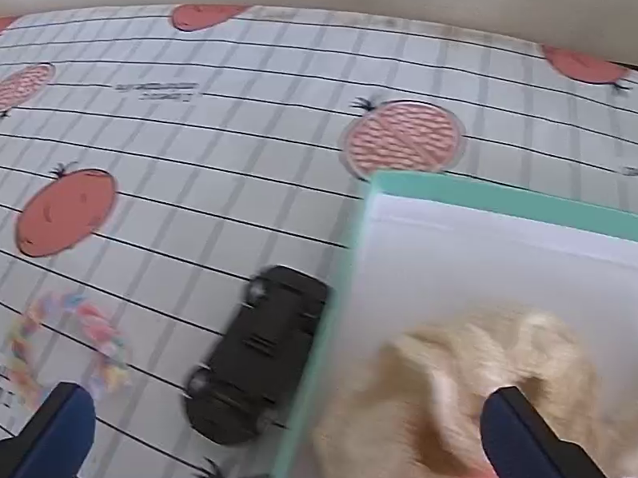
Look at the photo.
1. how long the black toy car in real life
around 8 centimetres
2. Find the distance between the cream scrunchie at pixel <396, 438> and the camera.
around 15 centimetres
